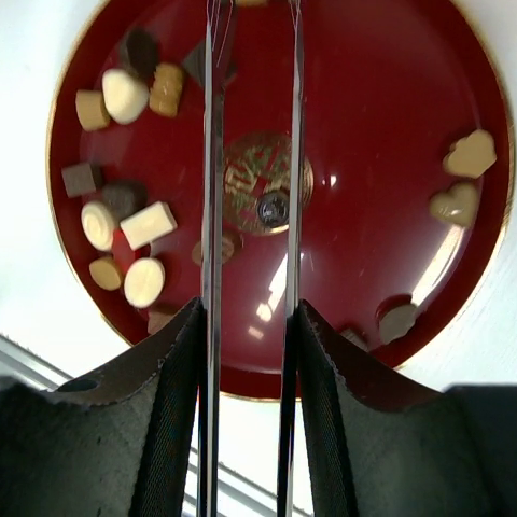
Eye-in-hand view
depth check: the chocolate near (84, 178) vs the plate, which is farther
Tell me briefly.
The more distant is the chocolate.
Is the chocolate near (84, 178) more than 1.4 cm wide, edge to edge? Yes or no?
yes
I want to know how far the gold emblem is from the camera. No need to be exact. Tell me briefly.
The depth is 29 cm.
